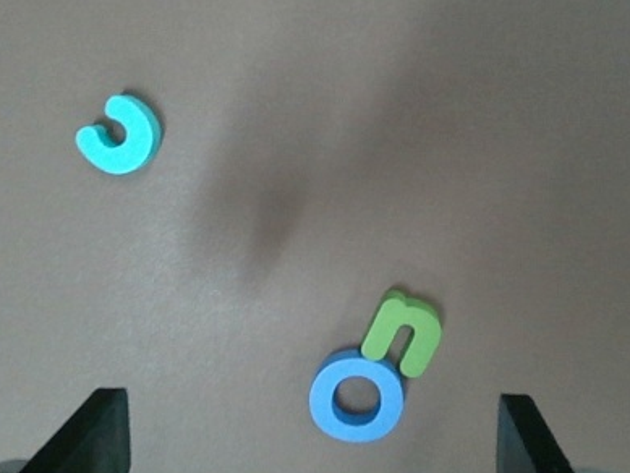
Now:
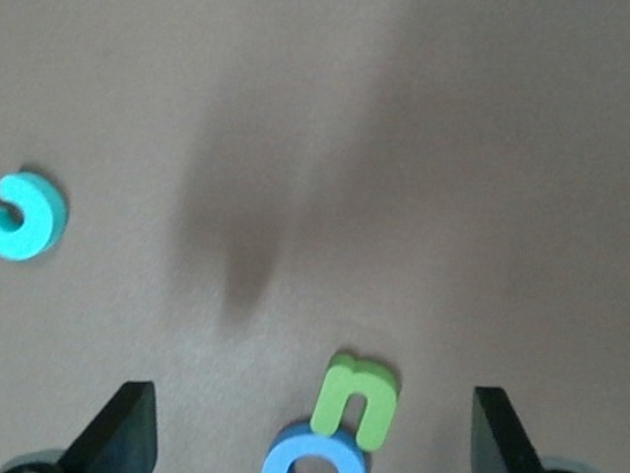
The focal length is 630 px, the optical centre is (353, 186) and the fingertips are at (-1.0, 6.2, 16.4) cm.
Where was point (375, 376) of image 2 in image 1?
[424, 311]
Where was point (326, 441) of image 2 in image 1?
[372, 365]
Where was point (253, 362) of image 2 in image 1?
[313, 290]
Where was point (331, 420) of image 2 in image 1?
[380, 347]
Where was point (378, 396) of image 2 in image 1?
[425, 329]
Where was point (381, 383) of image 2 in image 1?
[429, 318]
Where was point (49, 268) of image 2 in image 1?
[139, 185]
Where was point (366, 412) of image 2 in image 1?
[412, 342]
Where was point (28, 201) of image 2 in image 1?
[131, 121]
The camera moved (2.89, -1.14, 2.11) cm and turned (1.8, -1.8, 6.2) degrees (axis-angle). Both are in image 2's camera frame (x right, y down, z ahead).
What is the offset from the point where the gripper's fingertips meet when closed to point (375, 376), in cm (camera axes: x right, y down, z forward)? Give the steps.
In image 1: (424, 311)
Lens distortion: small
With the camera's turn undone = (424, 311) rotated by (-1.8, 1.8, -6.2) degrees = (459, 323)
Shift in x = 459 - 375 = 84 px
Pixels from centre = 459 - 353 = 106 px
Depth = (focal length × move right - pixels from centre × move ahead) / shift = (630 × 2.89 - 106 × 2.11) / 84 = (1820.7 - 223.66) / 84 = 1597.04 / 84 = 19.0 cm
Right of the camera = (x - centre x) × depth / focal length = (375 - 353) × 19.0 / 630 = 0.7 cm
Down from the camera = (y - centre y) × depth / focal length = (376 - 186) × 19.0 / 630 = 5.7 cm
Offset = (right, down, depth) - fingertips = (0.7, 5.7, 19.0) - (-1.0, 6.2, 16.4) = (1.7, -0.5, 2.6) cm
Between the fingers? no
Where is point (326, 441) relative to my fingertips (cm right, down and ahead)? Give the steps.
In image 1: (372, 365)
Lens distortion: small
With the camera's turn undone = (372, 365) rotated by (-1.8, 1.8, -6.2) degrees = (413, 383)
Shift in x = 413 - 326 = 87 px
Pixels from centre = 413 - 353 = 60 px
Depth = (focal length × move right - pixels from centre × move ahead) / shift = (630 × 2.89 - 60 × 2.11) / 87 = (1820.7 - 126.6) / 87 = 1694.1 / 87 = 19.5 cm
Right of the camera = (x - centre x) × depth / focal length = (326 - 353) × 19.5 / 630 = -0.8 cm
Down from the camera = (y - centre y) × depth / focal length = (441 - 186) × 19.5 / 630 = 7.9 cm
Offset = (right, down, depth) - fingertips = (-0.8, 7.9, 19.5) - (-1.0, 6.2, 16.4) = (0.2, 1.7, 3.1) cm
Between the fingers? no
